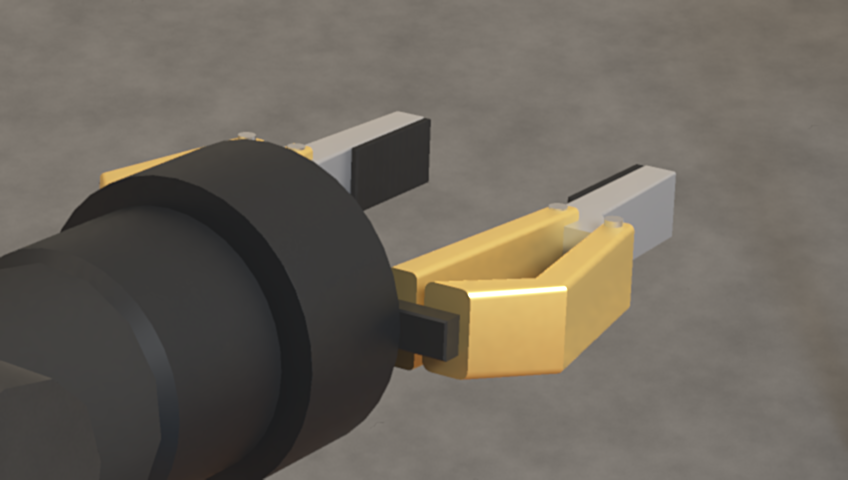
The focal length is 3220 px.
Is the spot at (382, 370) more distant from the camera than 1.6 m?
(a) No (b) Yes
(a)
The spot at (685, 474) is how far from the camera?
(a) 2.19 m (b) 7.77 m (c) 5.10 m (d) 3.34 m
(a)
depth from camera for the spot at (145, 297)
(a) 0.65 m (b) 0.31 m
(a)
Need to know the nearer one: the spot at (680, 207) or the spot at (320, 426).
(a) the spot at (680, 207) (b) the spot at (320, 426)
(b)
